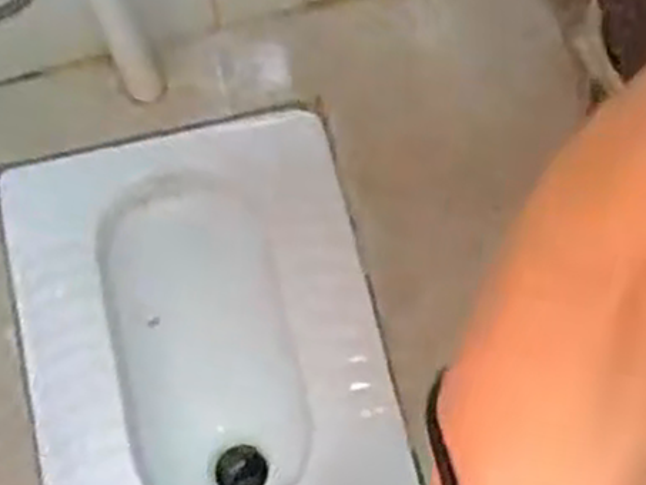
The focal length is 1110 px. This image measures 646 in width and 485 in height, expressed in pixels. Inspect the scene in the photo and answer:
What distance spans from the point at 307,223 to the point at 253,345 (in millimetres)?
219

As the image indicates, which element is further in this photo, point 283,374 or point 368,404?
point 283,374

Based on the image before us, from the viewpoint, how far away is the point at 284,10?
55.54 inches

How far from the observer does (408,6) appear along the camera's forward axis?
4.748 feet

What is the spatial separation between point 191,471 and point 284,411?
0.146 m

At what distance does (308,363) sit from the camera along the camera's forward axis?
135.5 cm

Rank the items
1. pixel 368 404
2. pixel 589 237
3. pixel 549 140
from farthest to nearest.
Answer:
pixel 549 140
pixel 368 404
pixel 589 237

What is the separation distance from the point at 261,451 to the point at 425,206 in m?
0.385

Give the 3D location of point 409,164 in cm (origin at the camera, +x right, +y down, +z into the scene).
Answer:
(11.3, -10.1, 143.8)

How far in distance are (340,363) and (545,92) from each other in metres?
0.463

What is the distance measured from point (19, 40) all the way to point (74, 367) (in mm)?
390

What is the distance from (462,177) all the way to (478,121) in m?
0.079

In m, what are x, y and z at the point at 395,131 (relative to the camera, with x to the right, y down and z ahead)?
(0.095, -0.143, 1.445)

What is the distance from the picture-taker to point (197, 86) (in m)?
1.425

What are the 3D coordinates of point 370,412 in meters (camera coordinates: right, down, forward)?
(0.057, 0.206, 1.340)

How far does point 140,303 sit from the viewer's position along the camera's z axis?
144.5cm

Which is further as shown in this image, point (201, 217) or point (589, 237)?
point (201, 217)

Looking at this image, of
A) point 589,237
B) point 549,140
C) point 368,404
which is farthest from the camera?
point 549,140

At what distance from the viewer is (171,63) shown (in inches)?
55.44

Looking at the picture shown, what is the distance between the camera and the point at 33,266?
4.544 ft

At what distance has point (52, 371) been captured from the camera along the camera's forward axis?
53.18 inches

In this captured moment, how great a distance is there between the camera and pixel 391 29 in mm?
1451

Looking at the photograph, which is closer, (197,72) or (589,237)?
(589,237)
